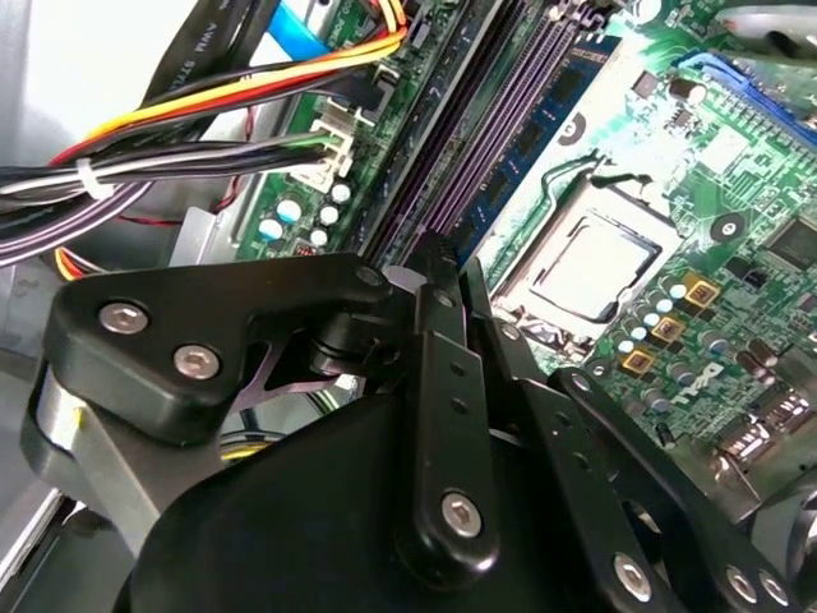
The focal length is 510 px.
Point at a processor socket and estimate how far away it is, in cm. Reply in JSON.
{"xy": [605, 243], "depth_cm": 18.0}
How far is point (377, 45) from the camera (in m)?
0.118
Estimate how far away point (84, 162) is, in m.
0.110
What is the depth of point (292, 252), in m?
0.178
